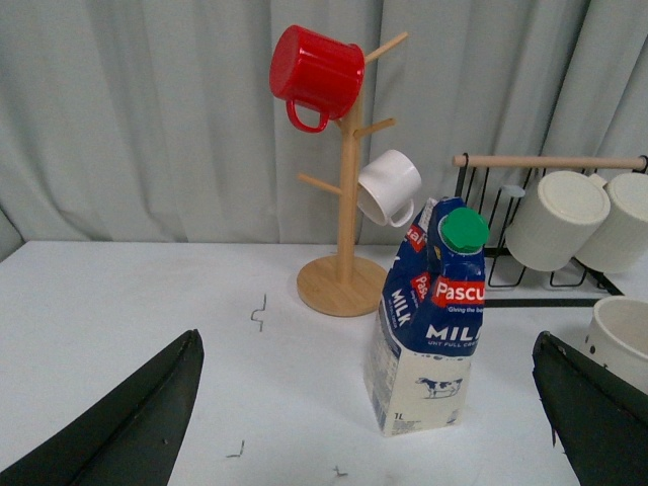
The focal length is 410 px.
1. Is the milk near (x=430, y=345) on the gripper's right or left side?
right
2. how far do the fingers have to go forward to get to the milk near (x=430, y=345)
roughly 0.143m
